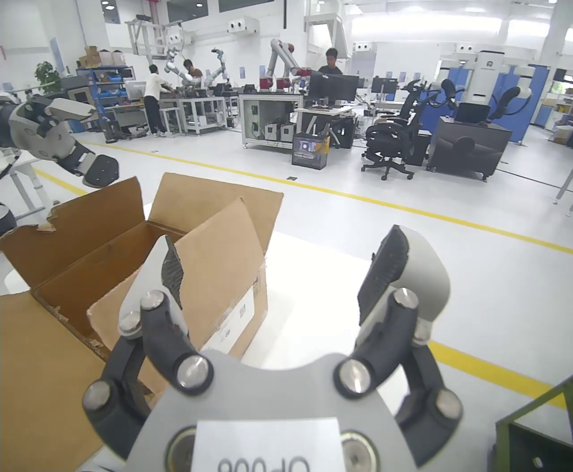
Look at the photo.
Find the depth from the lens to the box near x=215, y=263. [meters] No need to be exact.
0.27 m
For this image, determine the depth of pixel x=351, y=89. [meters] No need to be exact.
3.02 m
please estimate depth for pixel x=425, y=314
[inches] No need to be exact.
3 in
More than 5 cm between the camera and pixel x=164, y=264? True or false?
true
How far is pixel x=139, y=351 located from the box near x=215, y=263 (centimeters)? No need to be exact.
19 cm
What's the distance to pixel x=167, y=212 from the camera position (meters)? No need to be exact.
0.48 m
